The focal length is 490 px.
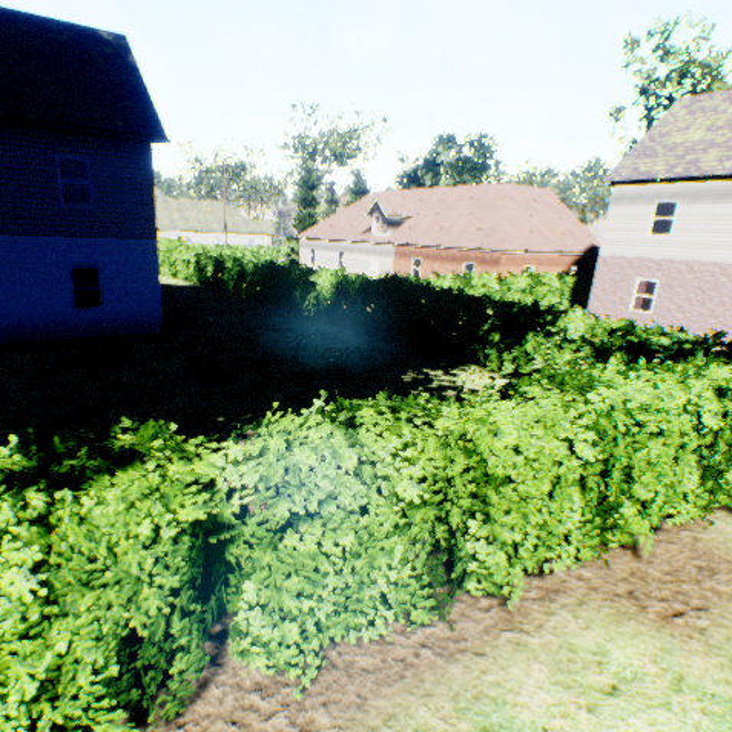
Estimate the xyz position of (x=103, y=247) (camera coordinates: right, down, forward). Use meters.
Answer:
(-9.36, -4.17, 16.88)

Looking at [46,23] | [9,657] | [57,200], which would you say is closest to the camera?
[9,657]

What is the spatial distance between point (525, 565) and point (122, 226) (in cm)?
1710

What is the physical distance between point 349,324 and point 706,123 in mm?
19196

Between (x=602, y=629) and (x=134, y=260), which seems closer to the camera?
(x=602, y=629)

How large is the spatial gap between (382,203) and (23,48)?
2619 centimetres

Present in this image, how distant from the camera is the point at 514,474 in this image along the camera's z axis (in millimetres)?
5428

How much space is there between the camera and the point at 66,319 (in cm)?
1665

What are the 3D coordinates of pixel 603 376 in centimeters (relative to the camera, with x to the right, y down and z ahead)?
(350, 19, 770)

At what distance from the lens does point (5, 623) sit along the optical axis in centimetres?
288

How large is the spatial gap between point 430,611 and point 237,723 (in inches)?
94.9

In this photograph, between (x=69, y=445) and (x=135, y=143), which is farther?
(x=135, y=143)

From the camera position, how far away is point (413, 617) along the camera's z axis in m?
4.94

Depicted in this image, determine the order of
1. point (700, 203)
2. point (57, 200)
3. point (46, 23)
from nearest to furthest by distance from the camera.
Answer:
1. point (57, 200)
2. point (46, 23)
3. point (700, 203)

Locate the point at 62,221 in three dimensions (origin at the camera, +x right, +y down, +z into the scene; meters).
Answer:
(-10.29, -4.85, 15.94)

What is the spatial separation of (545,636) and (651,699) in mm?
993

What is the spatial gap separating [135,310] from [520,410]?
16096 mm

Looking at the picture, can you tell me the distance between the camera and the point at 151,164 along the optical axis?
17.3 metres

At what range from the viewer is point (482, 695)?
178 inches

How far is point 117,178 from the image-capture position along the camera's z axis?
16.7 meters

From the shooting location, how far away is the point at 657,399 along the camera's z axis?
714 centimetres

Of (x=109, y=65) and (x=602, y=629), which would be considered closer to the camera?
(x=602, y=629)

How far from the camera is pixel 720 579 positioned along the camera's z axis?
6.65m
